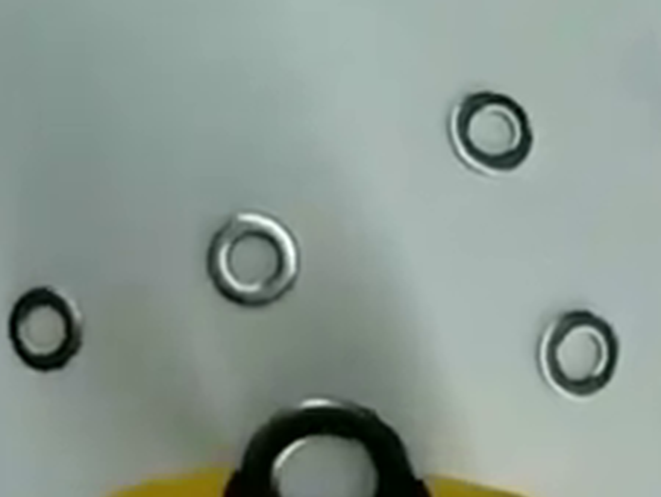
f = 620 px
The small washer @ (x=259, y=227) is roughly 1.9 centimeters across.
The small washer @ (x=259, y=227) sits 13.4 centimeters from the camera.
